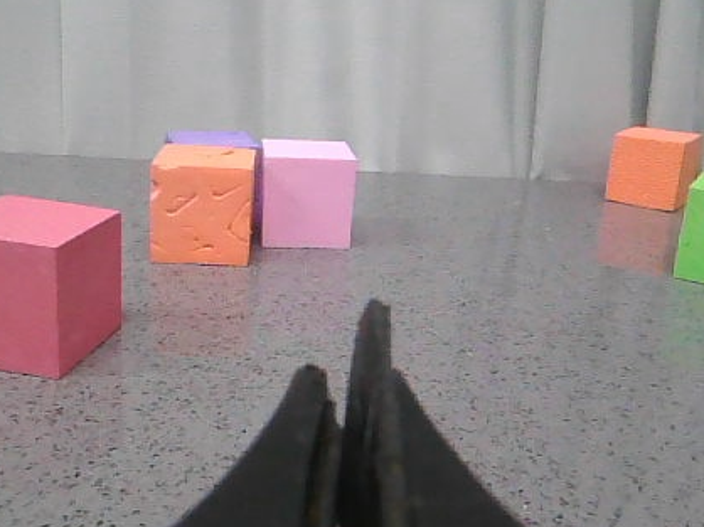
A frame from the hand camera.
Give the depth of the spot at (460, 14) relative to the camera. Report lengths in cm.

75.0 cm

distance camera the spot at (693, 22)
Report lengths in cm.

75.7 cm

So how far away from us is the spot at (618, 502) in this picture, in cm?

29.9 cm

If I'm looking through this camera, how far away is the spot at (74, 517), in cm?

27.3 cm

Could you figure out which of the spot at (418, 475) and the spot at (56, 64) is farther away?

the spot at (56, 64)

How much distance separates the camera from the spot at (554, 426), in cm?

34.6 cm

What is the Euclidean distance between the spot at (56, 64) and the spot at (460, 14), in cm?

37.0 cm

